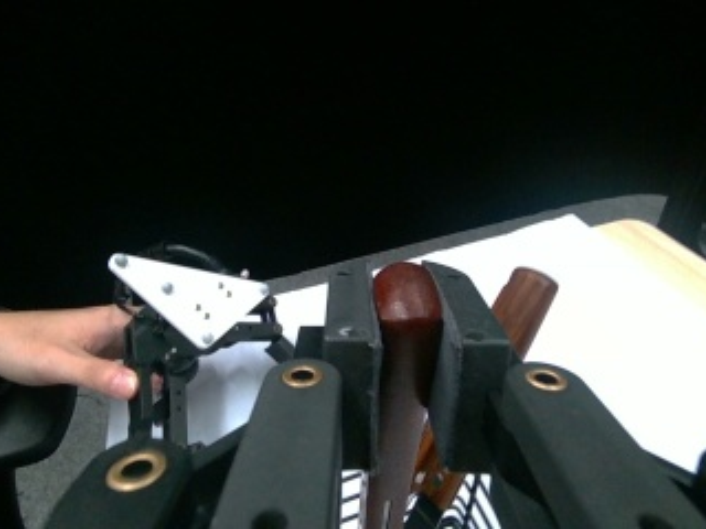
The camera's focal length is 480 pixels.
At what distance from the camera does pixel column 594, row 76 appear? approx. 1.162m
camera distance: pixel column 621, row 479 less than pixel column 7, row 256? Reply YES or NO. YES
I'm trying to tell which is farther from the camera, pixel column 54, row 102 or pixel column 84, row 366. pixel column 54, row 102
